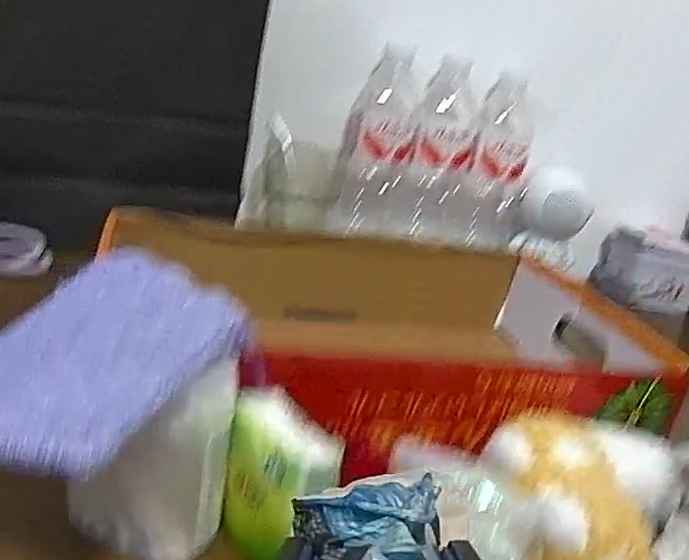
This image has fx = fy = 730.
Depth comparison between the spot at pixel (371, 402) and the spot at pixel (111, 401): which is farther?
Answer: spot at pixel (371, 402)
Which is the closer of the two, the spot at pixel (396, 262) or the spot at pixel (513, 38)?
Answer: spot at pixel (396, 262)
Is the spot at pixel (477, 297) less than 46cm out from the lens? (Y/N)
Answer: N
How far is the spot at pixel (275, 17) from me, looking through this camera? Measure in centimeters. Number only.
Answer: 70.7
